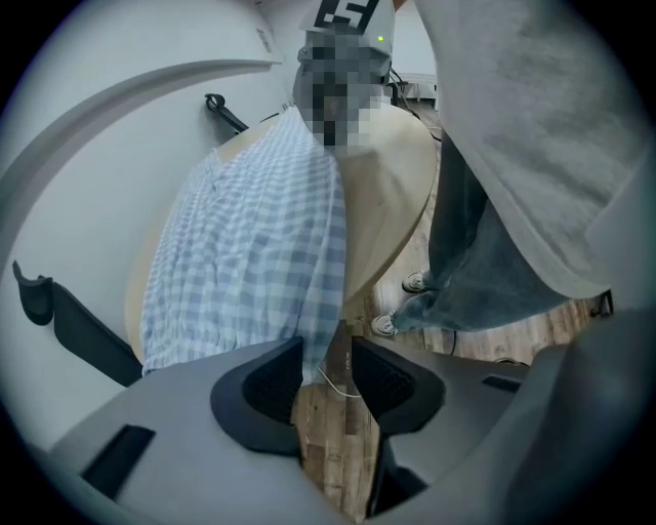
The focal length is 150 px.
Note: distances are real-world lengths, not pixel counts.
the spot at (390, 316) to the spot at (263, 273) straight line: 83.4 cm
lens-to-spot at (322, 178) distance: 17.7 cm
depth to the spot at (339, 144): 16.4 cm
